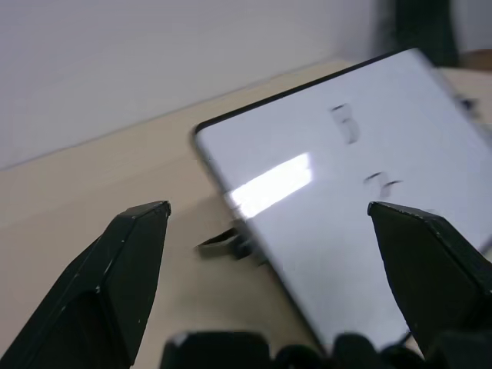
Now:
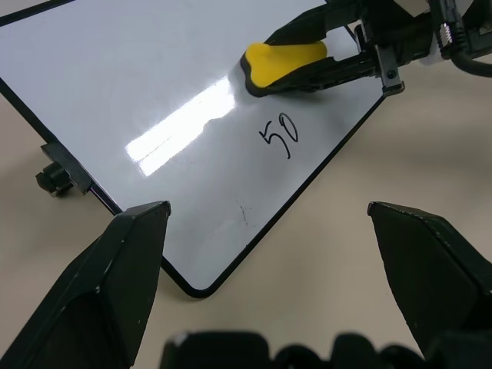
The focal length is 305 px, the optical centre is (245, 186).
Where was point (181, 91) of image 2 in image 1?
[322, 185]
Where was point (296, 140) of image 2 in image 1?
hidden
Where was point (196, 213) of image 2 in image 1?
[333, 307]
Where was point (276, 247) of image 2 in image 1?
hidden
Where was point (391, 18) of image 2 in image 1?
out of view
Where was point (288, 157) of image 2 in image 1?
hidden
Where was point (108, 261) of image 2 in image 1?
on the gripper
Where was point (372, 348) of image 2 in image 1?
on the gripper
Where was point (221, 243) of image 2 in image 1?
hidden
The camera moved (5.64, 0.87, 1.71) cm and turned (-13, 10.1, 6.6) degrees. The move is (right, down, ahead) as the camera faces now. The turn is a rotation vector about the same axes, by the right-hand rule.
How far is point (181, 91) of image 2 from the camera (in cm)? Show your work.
Match in image 1: (322, 185)
Lens distortion: small
Without the rotation = (322, 185) rotated by (13, -10.1, -6.6) degrees = (263, 110)
Parallax in x = 263 - 181 = 82 px
Pixels from centre = 263 - 245 = 18 px
Depth = (focal length * move right - pixels from centre * move ahead) / parallax = (305 * 5.64 - 18 * 1.71) / 82 = (1720.2 - 30.78) / 82 = 1689.42 / 82 = 20.6 cm
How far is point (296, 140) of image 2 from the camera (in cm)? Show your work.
Match in image 1: hidden, so can't triangulate
Estimated depth ≈ 23.8 cm
